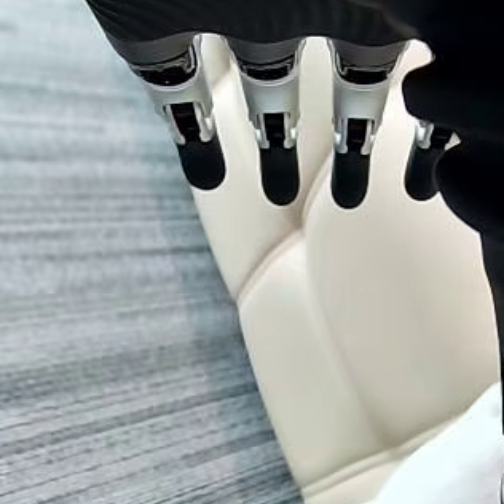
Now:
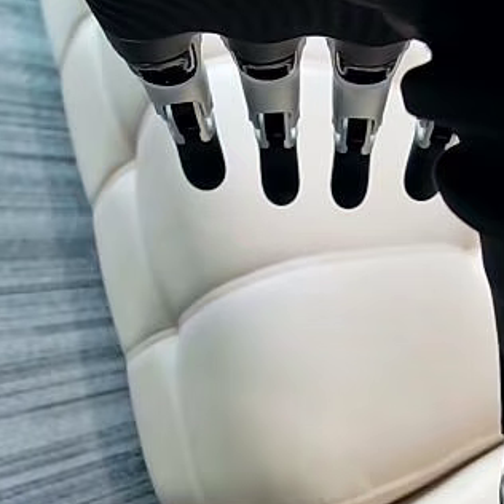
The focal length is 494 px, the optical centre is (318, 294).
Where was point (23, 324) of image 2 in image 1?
[170, 458]
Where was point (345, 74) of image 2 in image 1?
on the gripper
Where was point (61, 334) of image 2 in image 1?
[216, 465]
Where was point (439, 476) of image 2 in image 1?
out of view
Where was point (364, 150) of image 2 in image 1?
on the gripper
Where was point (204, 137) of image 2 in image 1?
on the gripper
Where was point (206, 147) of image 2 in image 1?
on the gripper
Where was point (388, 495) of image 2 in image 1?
out of view
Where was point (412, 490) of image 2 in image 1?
out of view
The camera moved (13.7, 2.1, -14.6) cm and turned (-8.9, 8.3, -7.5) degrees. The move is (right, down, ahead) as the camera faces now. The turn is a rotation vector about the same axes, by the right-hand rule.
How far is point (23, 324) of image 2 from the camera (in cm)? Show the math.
Same point in image 1: (170, 458)
Lens distortion: small
With the camera's turn undone = (170, 458) rotated by (8.9, -8.3, 7.5) degrees = (79, 358)
Shift in x = 79 - 23 = 56 px
Pixels from centre = 79 - 318 = -239 px
Depth = (focal length × move right - pixels from centre × move ahead) / shift = (494 × 13.7 - (-239) × (-14.6)) / 56 = (6767.8 - 3489.4) / 56 = 3278.4 / 56 = 58.5 cm
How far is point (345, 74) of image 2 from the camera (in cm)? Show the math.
Same point in image 1: it moves with the camera, so can't triangulate
Estimated depth ≈ 13.6 cm
